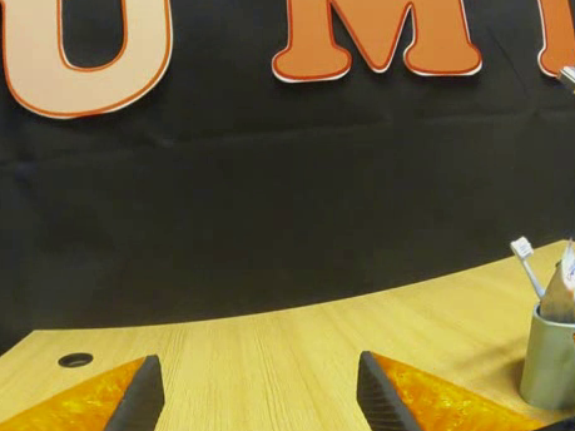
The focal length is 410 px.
> The spot at pixel (316, 74) — depth, in mm? Just the number.
536
> For the spot at pixel (406, 389) and the spot at pixel (288, 283), whose distance to the camera is larger?
spot at pixel (288, 283)
> Depth of the spot at pixel (243, 267) from the viewer, in mm? Just the number.
606
> need distance the spot at pixel (449, 229) to the spot at pixel (390, 155)
In mm, please. Just the number.
195
> Let me know the depth of the spot at pixel (390, 155). In mm, please. Just the number.
607
